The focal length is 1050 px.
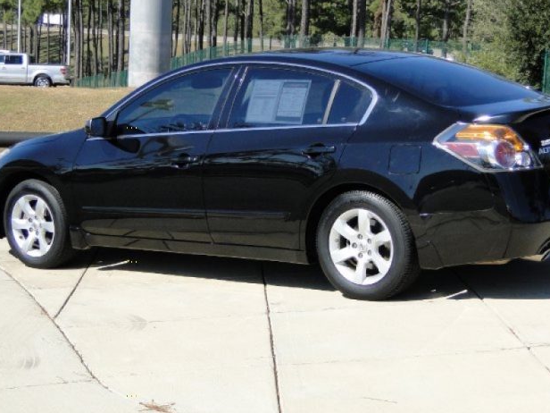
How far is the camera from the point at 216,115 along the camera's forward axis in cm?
734

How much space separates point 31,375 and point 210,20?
232 feet

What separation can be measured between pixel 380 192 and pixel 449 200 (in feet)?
1.58

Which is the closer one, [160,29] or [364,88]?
[364,88]

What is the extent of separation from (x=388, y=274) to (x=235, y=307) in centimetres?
104

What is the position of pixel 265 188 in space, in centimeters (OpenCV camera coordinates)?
(-6, -12, 701)

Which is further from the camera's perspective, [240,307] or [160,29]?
[160,29]

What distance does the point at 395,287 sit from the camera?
661cm

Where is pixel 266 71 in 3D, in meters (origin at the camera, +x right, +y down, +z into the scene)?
(-0.06, -0.92, 7.24)

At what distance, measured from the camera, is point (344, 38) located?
158 ft

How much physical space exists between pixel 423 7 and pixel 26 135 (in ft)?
230

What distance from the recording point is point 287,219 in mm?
6942

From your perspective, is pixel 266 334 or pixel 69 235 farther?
pixel 69 235

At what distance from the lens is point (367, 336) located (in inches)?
240

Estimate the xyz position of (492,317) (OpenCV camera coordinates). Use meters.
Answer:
(1.32, 0.67, 6.35)

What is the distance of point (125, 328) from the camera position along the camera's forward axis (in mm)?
6464

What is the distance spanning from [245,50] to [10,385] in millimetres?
50019

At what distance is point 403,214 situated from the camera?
6.50 m

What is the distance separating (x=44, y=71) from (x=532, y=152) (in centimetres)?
5261

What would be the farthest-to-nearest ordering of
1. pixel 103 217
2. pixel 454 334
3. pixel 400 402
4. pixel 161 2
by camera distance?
pixel 161 2
pixel 103 217
pixel 454 334
pixel 400 402

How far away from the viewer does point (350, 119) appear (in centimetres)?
676

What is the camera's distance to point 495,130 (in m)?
6.28

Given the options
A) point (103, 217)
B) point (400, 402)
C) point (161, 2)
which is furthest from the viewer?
point (161, 2)
